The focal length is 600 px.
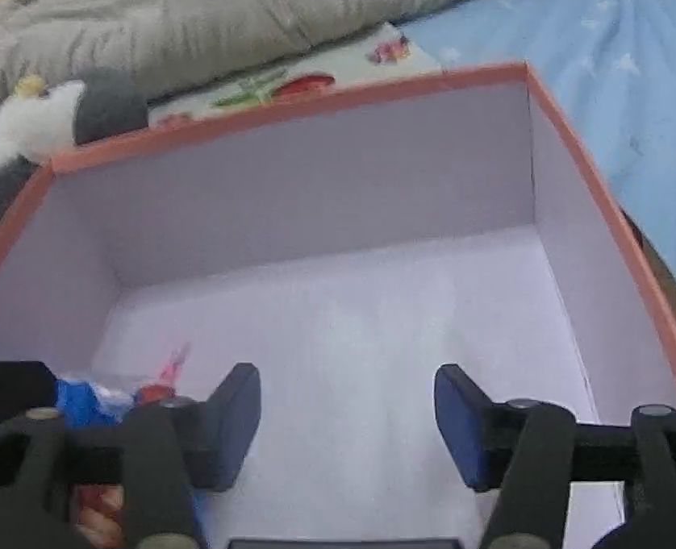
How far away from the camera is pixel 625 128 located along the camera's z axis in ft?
1.41

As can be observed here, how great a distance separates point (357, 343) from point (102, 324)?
0.18 meters

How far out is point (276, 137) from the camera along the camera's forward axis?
0.34m

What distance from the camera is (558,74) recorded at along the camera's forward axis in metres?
0.51

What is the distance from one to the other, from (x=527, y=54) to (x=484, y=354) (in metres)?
0.37

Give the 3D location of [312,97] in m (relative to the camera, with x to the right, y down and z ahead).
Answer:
(-0.014, -0.099, 0.326)

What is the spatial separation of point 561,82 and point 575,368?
1.014 feet

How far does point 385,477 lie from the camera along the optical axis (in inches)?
10.95

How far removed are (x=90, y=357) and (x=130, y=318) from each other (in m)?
0.04

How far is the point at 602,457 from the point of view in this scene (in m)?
0.08

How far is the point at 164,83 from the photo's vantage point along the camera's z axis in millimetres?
622

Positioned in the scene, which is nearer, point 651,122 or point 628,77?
point 651,122

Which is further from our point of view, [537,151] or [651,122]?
[651,122]

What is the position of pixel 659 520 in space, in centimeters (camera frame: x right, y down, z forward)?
(3.6, 2.9, 5.7)

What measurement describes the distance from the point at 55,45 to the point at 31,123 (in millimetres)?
209

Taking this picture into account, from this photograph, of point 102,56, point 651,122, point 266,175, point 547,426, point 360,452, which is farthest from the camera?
point 102,56

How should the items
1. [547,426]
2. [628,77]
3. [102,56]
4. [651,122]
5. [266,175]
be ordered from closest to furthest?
1. [547,426]
2. [266,175]
3. [651,122]
4. [628,77]
5. [102,56]

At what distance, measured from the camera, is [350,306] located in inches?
14.36

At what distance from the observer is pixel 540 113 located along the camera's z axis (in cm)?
29.2

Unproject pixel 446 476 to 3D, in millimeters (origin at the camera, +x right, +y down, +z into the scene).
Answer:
(51, 96, 271)

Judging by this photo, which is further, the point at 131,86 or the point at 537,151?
the point at 131,86

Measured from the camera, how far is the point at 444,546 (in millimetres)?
58

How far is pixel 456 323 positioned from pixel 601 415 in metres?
0.10
